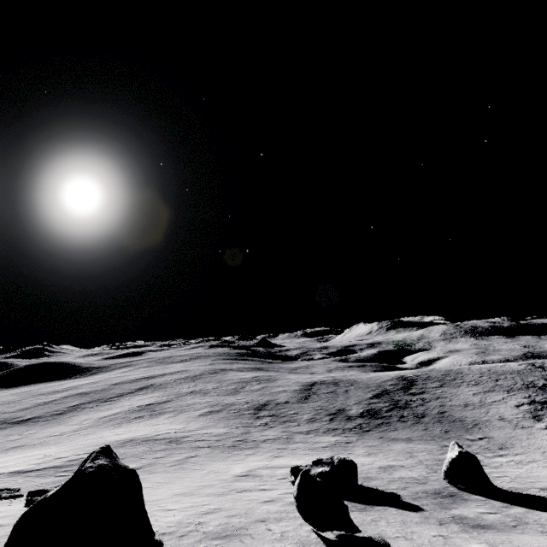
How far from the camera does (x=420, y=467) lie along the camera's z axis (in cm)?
1980

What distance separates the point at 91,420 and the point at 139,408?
23.9 feet

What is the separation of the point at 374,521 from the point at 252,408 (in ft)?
111

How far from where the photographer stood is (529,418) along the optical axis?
32.4 meters

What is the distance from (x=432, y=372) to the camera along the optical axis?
60.2 meters

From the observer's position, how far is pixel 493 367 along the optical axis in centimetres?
5925

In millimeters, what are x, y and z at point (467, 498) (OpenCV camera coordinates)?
(9575, 11091, 13469)

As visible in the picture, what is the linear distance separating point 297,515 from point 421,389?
46043 mm

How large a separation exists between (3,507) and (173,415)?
31165mm

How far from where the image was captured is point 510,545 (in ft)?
28.5

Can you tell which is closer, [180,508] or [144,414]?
[180,508]

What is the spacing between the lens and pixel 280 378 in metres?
66.8

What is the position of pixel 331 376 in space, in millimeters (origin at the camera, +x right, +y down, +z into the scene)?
(14120, 25206, 66938)

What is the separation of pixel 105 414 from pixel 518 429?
59831 millimetres

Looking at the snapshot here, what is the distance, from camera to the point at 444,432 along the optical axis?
3023cm

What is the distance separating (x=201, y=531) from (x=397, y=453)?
71.3 feet

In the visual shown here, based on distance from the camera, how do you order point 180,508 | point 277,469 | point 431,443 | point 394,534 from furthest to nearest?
point 431,443 > point 277,469 > point 180,508 > point 394,534

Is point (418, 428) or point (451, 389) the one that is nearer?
point (418, 428)

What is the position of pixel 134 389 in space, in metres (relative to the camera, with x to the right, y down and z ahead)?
(-35.17, 29.32, 69.25)

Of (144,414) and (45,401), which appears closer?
(144,414)

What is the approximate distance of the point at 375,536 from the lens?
8.87m

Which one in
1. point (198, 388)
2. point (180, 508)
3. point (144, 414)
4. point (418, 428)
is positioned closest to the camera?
point (180, 508)

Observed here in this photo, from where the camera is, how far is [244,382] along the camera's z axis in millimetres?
63312
